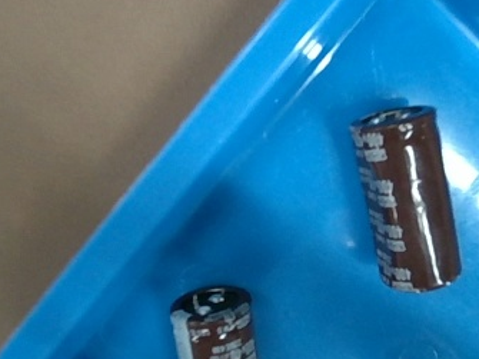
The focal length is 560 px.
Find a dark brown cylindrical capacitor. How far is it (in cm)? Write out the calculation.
Position in the image: (399, 159)
Edge pixels: (368, 207), (448, 193)
Span in the image = √((448 - 368)² + (207 - 193)²) = 81 px
Real span ≈ 2.7 cm
Distance from the camera = focal length × real span / span in the image = 560 × 2.7 / 81 = 18.7 cm
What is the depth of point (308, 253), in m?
0.217
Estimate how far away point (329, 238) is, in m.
0.216
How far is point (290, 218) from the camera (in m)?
0.212
